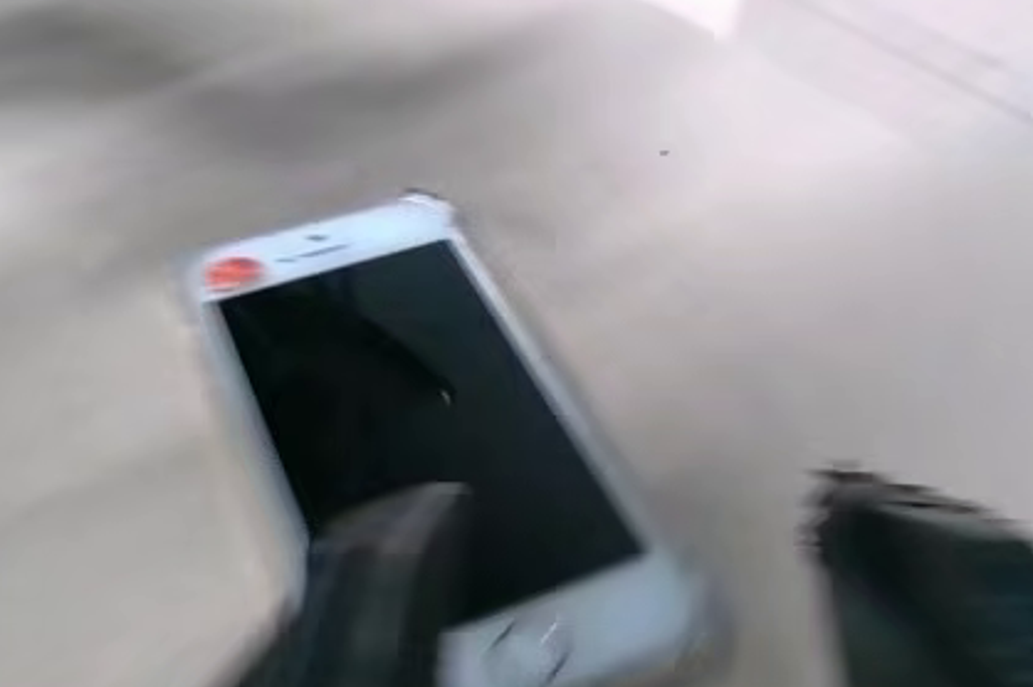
(1) Straight-line distance, the white smartphone @ (389, 280) to the red round sticker @ (236, 273)? Roughly is fine. Tell me briefly.
Solution: I get 31 millimeters.
(2) Determine the physical width of the round home button. Roughly is fine. Tell me briefly.
Solution: That'd be about 14 millimeters.
